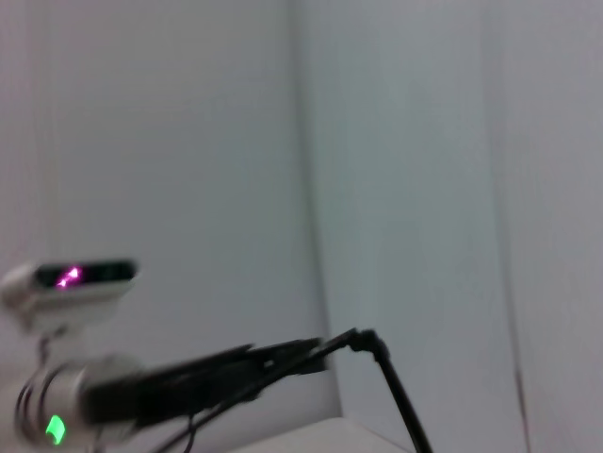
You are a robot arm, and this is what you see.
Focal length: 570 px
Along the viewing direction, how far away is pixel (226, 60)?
Depth: 82 centimeters.
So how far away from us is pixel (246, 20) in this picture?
Pixel (246, 20) sits about 83 centimeters away.
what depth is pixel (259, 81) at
Roughly 84 centimeters from the viewpoint.
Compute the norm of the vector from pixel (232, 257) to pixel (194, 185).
I'd say 11 centimeters.
